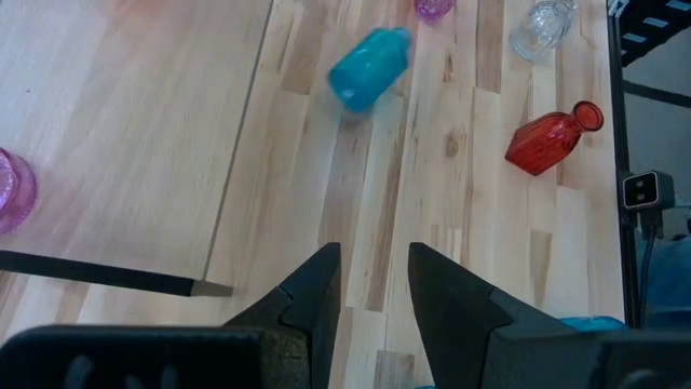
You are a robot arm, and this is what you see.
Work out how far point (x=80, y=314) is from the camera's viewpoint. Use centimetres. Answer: 35.1 centimetres
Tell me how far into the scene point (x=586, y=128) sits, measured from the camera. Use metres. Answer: 0.379 metres
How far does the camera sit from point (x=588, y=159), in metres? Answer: 0.498 metres
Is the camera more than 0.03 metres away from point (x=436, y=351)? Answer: yes
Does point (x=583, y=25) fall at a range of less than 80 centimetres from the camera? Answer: yes
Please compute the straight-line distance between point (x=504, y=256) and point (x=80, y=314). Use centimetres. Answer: 48.0 centimetres
